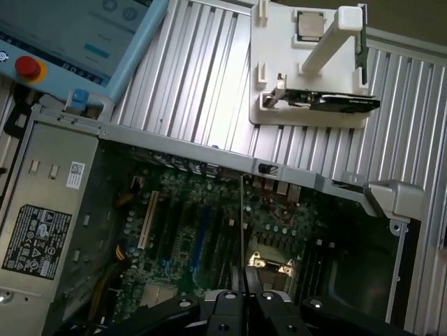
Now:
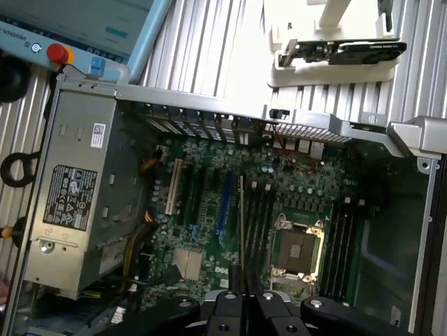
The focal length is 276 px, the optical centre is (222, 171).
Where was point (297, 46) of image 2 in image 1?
[284, 93]
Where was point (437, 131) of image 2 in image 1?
[408, 197]
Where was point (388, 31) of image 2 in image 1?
[363, 83]
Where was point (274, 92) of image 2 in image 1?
[255, 128]
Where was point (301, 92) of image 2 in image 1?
[281, 130]
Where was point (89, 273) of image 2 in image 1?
[52, 323]
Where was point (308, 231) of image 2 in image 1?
[280, 270]
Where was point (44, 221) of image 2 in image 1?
[3, 267]
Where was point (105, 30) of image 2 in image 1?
[84, 47]
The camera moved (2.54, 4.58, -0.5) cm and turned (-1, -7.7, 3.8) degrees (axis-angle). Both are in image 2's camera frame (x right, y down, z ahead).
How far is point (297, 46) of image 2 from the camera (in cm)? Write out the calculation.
Match in image 1: (284, 93)
Lens distortion: small
Corrected for the turn = (284, 93) rotated by (1, 7.7, -3.8) degrees = (319, 79)
Shift in y = 79 - 46 = 33 px
Pixels from centre = 79 - 171 = -92 px
Depth = (focal length * move down - pixels from centre * move ahead) / shift = (276 * 4.58 - (-92) * (-0.5)) / 33 = (1264.08 - 46) / 33 = 1218.08 / 33 = 36.9 cm
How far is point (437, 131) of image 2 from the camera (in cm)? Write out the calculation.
Match in image 1: (408, 197)
Lens distortion: small
Corrected for the turn = (408, 197) rotated by (1, 7.7, -3.8) degrees = (469, 180)
Shift in y = 180 - 131 = 49 px
Pixels from centre = 180 - 171 = 9 px
Depth = (focal length * move down - pixels from centre * move ahead) / shift = (276 * 4.58 - 9 * (-0.5)) / 49 = (1264.08 - (-4.5)) / 49 = 1268.58 / 49 = 25.9 cm
